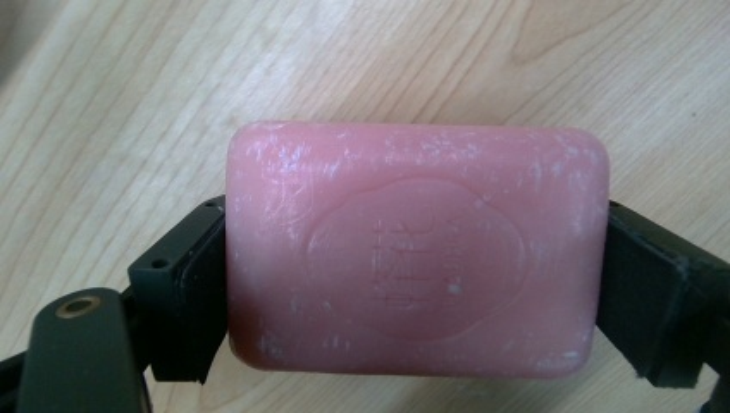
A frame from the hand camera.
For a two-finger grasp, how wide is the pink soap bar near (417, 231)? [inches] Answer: Probably around 1.9 inches.
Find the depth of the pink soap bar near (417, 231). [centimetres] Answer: Around 6.8 centimetres.
